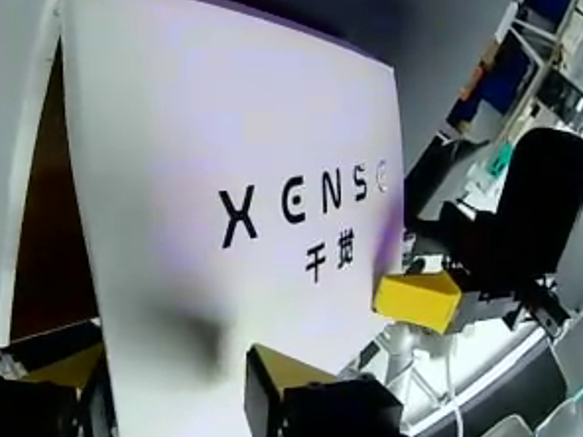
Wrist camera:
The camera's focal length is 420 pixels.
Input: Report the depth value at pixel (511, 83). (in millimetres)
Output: 3690 mm
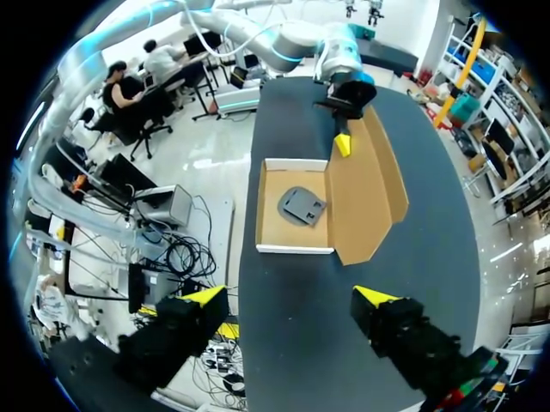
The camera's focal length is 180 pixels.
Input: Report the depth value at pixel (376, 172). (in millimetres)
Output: 218 mm
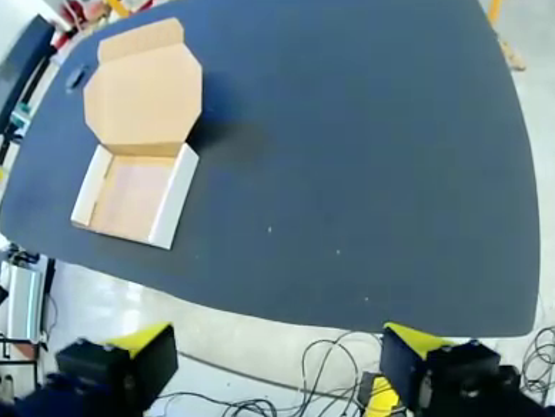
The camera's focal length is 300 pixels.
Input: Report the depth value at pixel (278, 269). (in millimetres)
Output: 344 mm
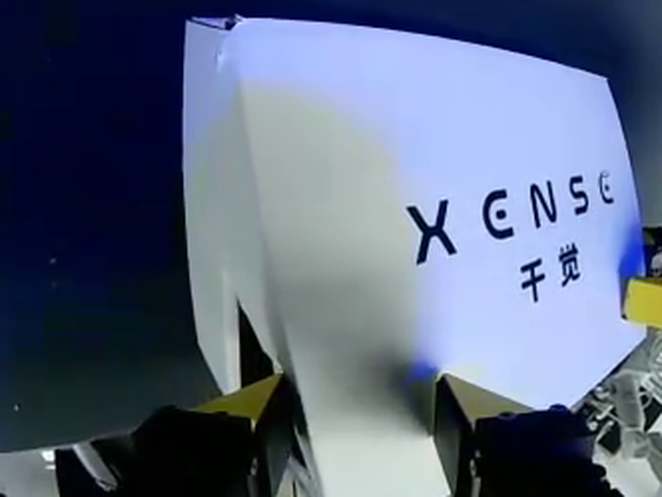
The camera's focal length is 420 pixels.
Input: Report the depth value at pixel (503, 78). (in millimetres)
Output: 125 mm
